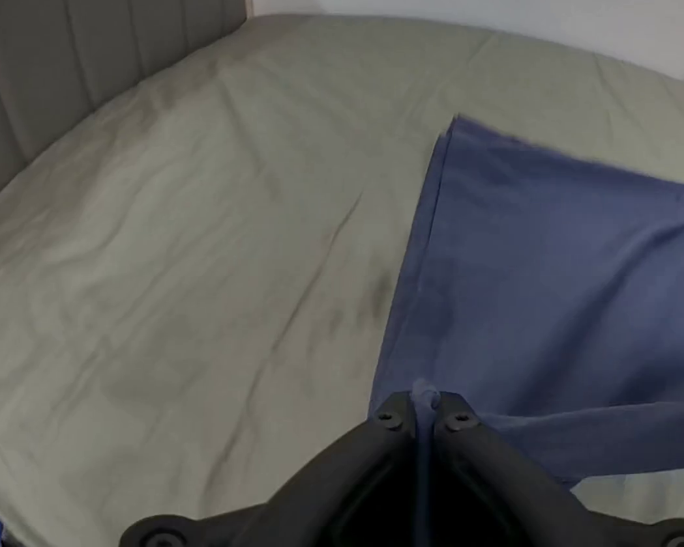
Relative to the camera, is the point at column 326, row 385 nearer than the point at column 433, row 124? True or false?
=> true
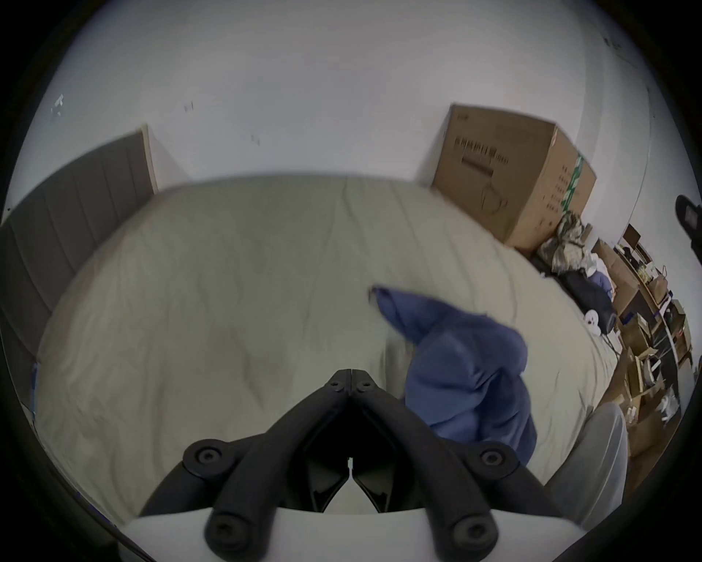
Relative to the camera, is the point at column 309, row 143 nearer than the point at column 279, row 290? True or false?
=> false
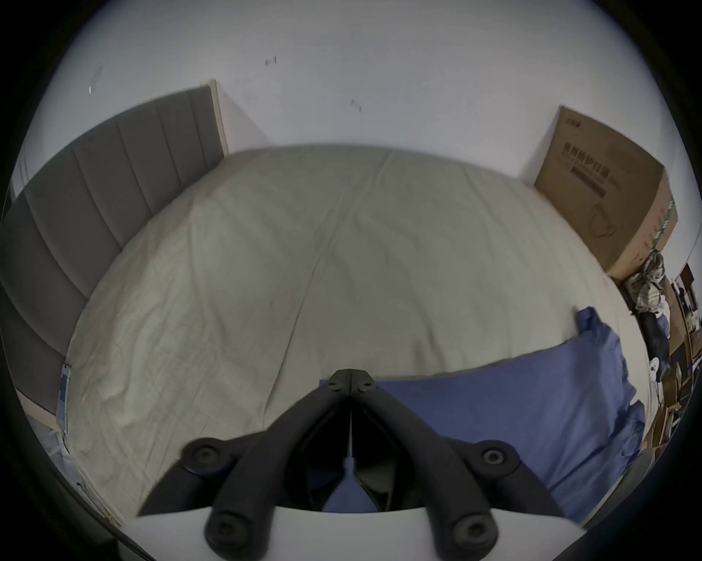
Relative to the camera, is the point at column 513, row 191 nearer than the point at column 282, row 245? True or false?
=> false
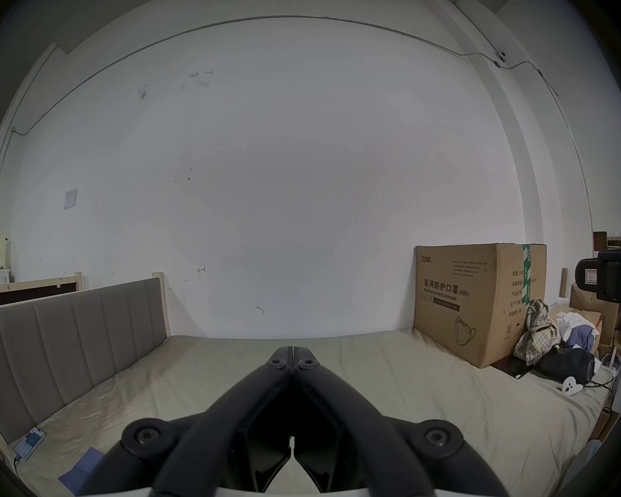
Relative to the camera, is the point at column 236, row 87 nearer than the point at column 160, row 305? True or false?
=> false
